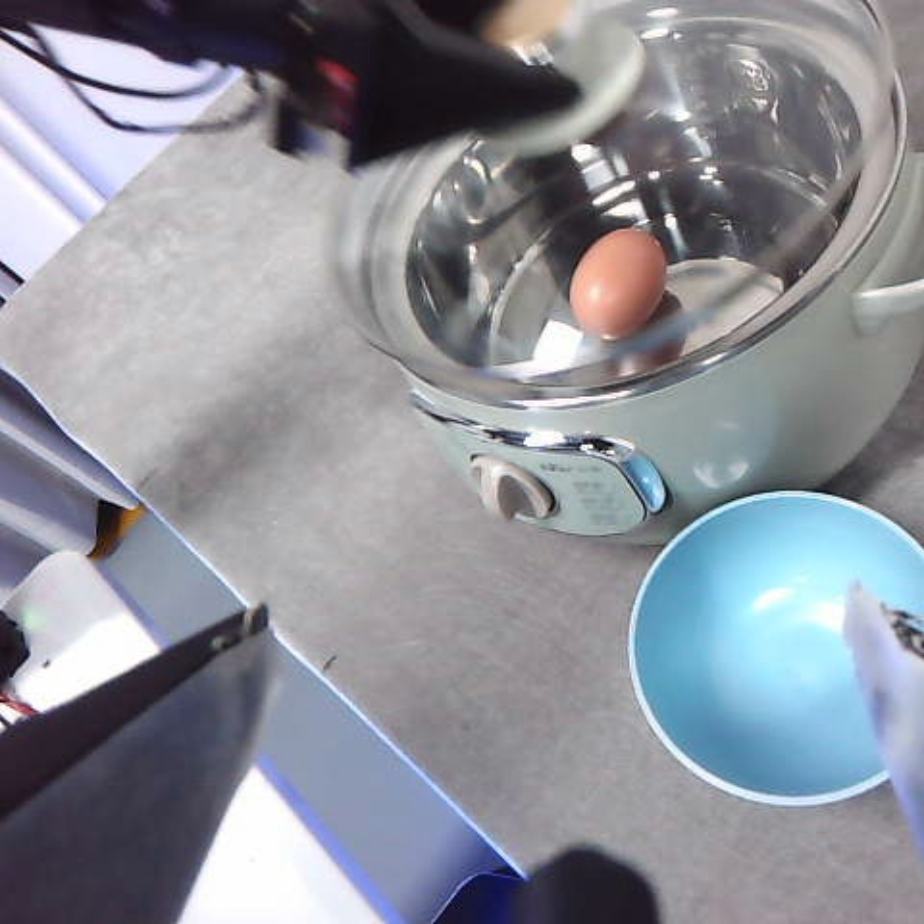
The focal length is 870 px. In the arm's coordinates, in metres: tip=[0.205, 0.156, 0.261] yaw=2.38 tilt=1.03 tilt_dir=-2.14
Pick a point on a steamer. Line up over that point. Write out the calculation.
Steamer: pixel (805, 412)
Going straight down, the gripper lands at: (765, 907)
Error right in the picture ≈ 0.045 m
Error up in the picture ≈ 0.157 m
Picture right, in the arm's axes = (cos(yaw), sin(yaw)) = (cos(2.38), sin(2.38)) = (-0.724, 0.690)
Picture up, in the arm's axes = (-sin(yaw), cos(yaw)) = (-0.690, -0.724)
Move = error right · picture right + error up · picture up = 0.045 · (-0.724, 0.690) + 0.157 · (-0.690, -0.724) = (-0.141, -0.083) m
Target = tip + move = (0.205, 0.156) + (-0.141, -0.083) = (0.064, 0.073) m
Distance to move = √((-0.141)² + (-0.083)²) = 0.164 m
Already lined up (within 0.02 m)? 0.164 ≥ 0.02, so no
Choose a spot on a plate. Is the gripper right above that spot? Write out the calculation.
Plate: pixel (757, 665)
Going straight down, the gripper lands at: (765, 907)
Error right in the picture ≈ 0.009 m
Error up in the picture ≈ 0.090 m
Picture right, in the arm's axes = (cos(yaw), sin(yaw)) = (cos(2.38), sin(2.38)) = (-0.724, 0.690)
Picture up, in the arm's axes = (-sin(yaw), cos(yaw)) = (-0.690, -0.724)
Move = error right · picture right + error up · picture up = 0.009 · (-0.724, 0.690) + 0.090 · (-0.690, -0.724) = (-0.069, -0.059) m
Target = tip + move = (0.205, 0.156) + (-0.069, -0.059) = (0.136, 0.097) m
Distance to move = √((-0.069)² + (-0.059)²) = 0.091 m
Lined up (within 0.02 m)? 0.091 ≥ 0.02, so no
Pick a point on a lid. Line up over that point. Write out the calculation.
Lid: pixel (747, 174)
Going straight down, the gripper lands at: (765, 907)
Error right in the picture ≈ 0.039 m (measured parallel to the ground, though from here the point appears left of the landing spot)
Error up in the picture ≈ 0.319 m
Picture right, in the arm's axes = (cos(yaw), sin(yaw)) = (cos(2.38), sin(2.38)) = (-0.724, 0.690)
Picture up, in the arm's axes = (-sin(yaw), cos(yaw)) = (-0.690, -0.724)
Move = error right · picture right + error up · picture up = 0.039 · (-0.724, 0.690) + 0.319 · (-0.690, -0.724) = (-0.248, -0.204) m
Target = tip + move = (0.205, 0.156) + (-0.248, -0.204) = (-0.043, -0.048) m
Distance to move = √((-0.248)² + (-0.204)²) = 0.321 m
Already lined up (within 0.02 m)? 0.321 ≥ 0.02, so no
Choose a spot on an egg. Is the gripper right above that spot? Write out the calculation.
Egg: pixel (616, 283)
Going straight down, the gripper lands at: (765, 907)
Error right in the picture ≈ -0.026 m
Error up in the picture ≈ 0.245 m
Picture right, in the arm's axes = (cos(yaw), sin(yaw)) = (cos(2.38), sin(2.38)) = (-0.724, 0.690)
Picture up, in the arm's axes = (-sin(yaw), cos(yaw)) = (-0.690, -0.724)
Move = error right · picture right + error up · picture up = -0.026 · (-0.724, 0.690) + 0.245 · (-0.690, -0.724) = (-0.150, -0.195) m
Target = tip + move = (0.205, 0.156) + (-0.150, -0.195) = (0.055, -0.039) m
Distance to move = √((-0.150)² + (-0.195)²) = 0.246 m
Lined up (within 0.02 m)? 0.246 ≥ 0.02, so no
